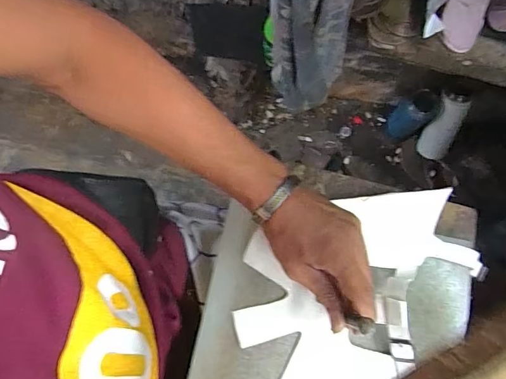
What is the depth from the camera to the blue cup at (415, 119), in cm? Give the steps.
Opposite edges: (388, 136), (435, 93)
Actual size across the view ≈ 15.4 cm
Size in pixels = √((435 - 388)² + (136 - 93)²) = 64 px
Focal length ≈ 400 px
Depth = focal length · actual size / size in pixels = 400 · 15.4 / 64 = 96.2 cm
